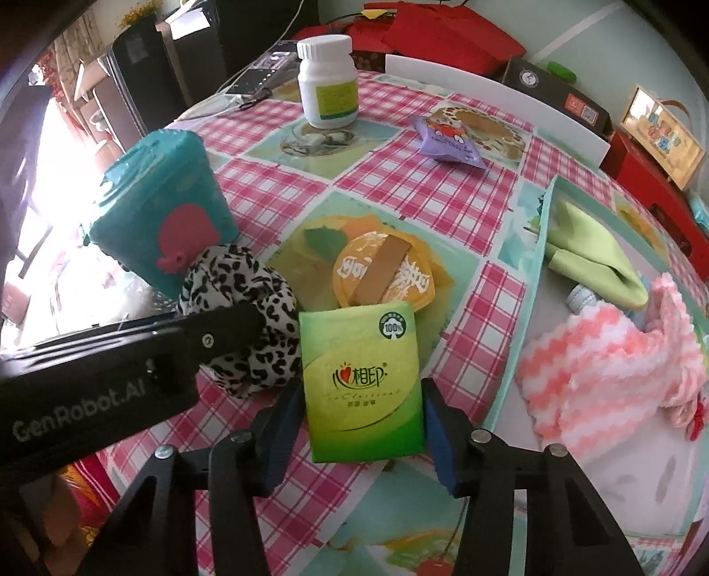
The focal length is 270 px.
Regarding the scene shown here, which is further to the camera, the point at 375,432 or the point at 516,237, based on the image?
the point at 516,237

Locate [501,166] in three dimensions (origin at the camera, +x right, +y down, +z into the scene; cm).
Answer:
(13.3, -13.6, 20.3)

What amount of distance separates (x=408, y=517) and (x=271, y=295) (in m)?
0.125

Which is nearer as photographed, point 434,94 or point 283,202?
point 283,202

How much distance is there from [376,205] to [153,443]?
208mm

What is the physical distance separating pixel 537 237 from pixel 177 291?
0.253 m

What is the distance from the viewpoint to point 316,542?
0.093 m

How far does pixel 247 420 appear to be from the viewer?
122 mm

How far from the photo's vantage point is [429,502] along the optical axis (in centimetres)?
10.3

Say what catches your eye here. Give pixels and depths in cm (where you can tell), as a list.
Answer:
- shallow pale-teal tray (538, 247): 13.5 cm
- white plastic pill bottle (328, 84): 18.3 cm
- green pocket tissue pack (365, 385): 10.0 cm
- round yellow foil-lidded tub (383, 270): 13.2 cm
- small purple snack packet (448, 142): 19.4 cm
- pink-and-white fluffy towel (611, 359)

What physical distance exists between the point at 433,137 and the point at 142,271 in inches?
9.26

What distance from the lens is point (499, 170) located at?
0.201 m

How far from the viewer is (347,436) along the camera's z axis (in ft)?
0.312

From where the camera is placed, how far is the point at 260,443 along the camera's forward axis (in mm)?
72

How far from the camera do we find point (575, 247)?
13.4 cm

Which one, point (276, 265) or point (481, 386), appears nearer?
point (481, 386)

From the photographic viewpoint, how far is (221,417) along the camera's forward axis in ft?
0.399

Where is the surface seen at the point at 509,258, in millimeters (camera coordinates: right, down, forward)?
(99, -36, 158)
